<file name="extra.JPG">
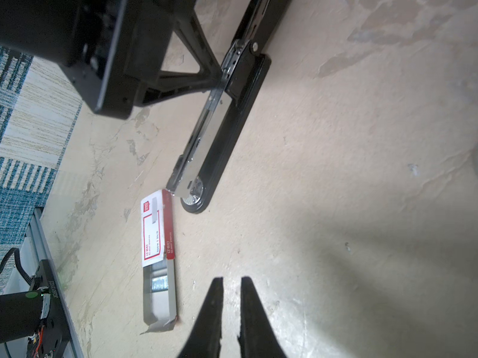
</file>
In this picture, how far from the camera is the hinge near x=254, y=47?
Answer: 16.9 centimeters
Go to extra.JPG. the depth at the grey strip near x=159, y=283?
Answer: 19.4 centimeters
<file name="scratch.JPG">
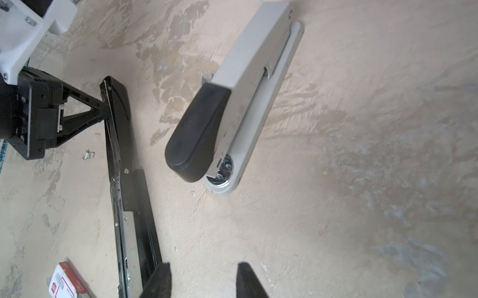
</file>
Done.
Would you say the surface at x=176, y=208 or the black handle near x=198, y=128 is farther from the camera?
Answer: the surface at x=176, y=208
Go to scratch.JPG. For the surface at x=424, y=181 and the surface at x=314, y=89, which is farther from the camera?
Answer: the surface at x=314, y=89
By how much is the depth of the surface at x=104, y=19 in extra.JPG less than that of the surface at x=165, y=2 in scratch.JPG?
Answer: 22.6 centimeters
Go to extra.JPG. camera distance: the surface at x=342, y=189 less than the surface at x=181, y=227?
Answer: yep
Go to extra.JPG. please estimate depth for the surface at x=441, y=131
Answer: 11.0 centimeters
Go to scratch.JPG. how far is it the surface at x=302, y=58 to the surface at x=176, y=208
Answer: 17.3 centimeters
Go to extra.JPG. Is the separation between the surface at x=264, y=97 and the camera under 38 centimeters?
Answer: yep
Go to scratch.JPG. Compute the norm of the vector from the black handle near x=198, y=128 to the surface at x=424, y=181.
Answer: 13.6 centimeters
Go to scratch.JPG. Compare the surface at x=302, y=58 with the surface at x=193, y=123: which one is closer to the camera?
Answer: the surface at x=193, y=123
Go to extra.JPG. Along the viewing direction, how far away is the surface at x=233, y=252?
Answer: 16.4 centimeters
